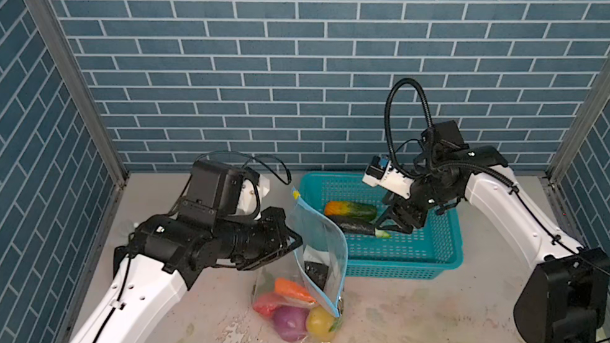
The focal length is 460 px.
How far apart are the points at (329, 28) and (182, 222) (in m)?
0.585
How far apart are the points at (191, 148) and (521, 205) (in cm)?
86.7
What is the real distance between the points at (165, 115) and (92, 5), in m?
0.281
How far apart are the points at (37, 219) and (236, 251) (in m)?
0.547
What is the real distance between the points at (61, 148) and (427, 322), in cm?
87.7
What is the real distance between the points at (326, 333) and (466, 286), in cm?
35.7
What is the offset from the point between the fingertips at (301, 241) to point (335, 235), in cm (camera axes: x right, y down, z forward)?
5.5, -0.7, 4.2
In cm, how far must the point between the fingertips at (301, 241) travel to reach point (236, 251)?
14.8
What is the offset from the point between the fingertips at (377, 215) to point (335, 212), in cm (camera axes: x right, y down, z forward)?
-8.0, -0.6, 18.1
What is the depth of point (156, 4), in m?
0.912
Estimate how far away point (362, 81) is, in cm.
104.9
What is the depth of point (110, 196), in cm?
124.3
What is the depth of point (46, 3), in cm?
89.9
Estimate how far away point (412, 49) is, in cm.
98.7
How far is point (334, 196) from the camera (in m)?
1.125
